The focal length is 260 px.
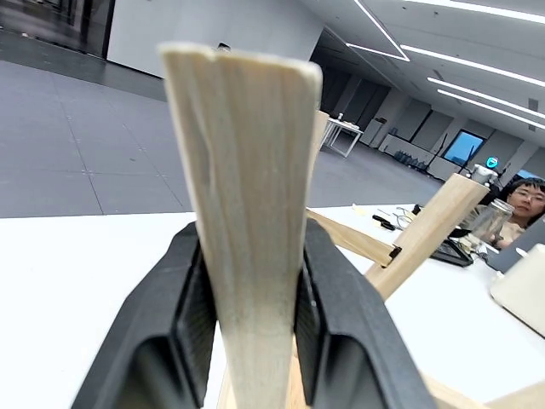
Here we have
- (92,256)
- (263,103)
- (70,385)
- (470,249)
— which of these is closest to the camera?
(263,103)

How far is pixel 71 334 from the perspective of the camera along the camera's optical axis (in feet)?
0.716

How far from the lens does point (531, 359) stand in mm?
468

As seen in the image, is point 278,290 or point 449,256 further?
point 449,256

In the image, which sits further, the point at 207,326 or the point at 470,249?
the point at 470,249

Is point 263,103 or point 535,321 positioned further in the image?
point 535,321

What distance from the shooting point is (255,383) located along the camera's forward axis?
8.9 centimetres

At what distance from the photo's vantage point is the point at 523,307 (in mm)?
590

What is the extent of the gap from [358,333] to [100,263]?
12.38 inches

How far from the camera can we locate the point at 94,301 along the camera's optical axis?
25.1 cm

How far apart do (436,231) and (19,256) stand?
1.201 ft

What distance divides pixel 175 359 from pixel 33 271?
28.4cm

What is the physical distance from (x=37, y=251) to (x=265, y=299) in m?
0.312

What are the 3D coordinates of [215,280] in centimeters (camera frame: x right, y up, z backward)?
(-1.4, -1.7, -6.6)

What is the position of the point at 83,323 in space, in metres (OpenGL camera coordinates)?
(-0.164, -0.099, -0.230)

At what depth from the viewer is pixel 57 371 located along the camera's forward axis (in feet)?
0.635

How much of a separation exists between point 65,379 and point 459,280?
783 mm

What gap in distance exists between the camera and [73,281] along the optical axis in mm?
258

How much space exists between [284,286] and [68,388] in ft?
0.736

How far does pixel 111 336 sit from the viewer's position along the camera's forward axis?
0.054m

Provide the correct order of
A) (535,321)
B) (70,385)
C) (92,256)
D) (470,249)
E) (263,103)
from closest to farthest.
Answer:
(263,103)
(70,385)
(92,256)
(535,321)
(470,249)

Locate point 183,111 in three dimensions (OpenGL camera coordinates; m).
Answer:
(-0.017, 0.020, -0.052)

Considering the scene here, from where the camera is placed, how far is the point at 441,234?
162 millimetres
